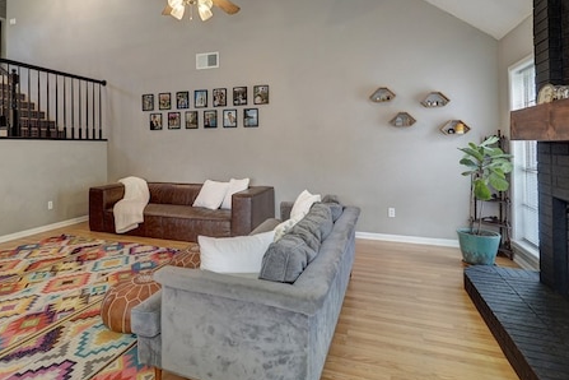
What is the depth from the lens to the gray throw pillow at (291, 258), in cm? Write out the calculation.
Edge pixels: (296, 236), (261, 279)
True span across the view: about 27.9 cm
Span in the image = sqrt((296 - 261)^2 + (279 - 236)^2) = 55 px
Focal length: about 350 px
Depth = focal length * true span / span in the image = 350 * 27.9 / 55 = 177.5 cm
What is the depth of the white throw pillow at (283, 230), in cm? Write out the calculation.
Edge pixels: (272, 241), (295, 220)
True span across the view: about 20.7 cm
Span in the image = sqrt((295 - 272)^2 + (241 - 220)^2) = 31 px
Depth = focal length * true span / span in the image = 350 * 20.7 / 31 = 233.7 cm
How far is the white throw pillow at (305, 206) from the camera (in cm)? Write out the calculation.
Edge pixels: (289, 219), (316, 193)
True span across the view: about 32.6 cm
Span in the image = sqrt((316 - 289)^2 + (219 - 193)^2) = 37 px
Depth = focal length * true span / span in the image = 350 * 32.6 / 37 = 308.4 cm
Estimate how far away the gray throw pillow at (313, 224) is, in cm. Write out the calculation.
Edge pixels: (328, 203), (303, 241)
True span across the view: about 30.5 cm
Span in the image = sqrt((328 - 303)^2 + (241 - 203)^2) = 45 px
Depth = focal length * true span / span in the image = 350 * 30.5 / 45 = 237.2 cm
